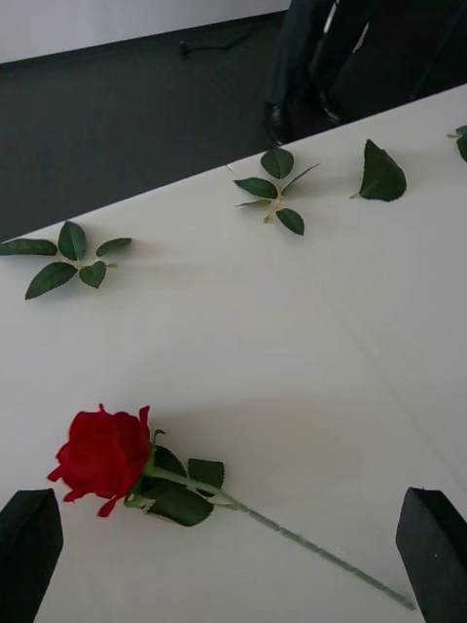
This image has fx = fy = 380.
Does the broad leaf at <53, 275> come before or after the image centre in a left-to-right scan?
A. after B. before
B. before
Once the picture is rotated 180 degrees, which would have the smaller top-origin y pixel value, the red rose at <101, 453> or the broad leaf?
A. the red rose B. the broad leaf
A. the red rose
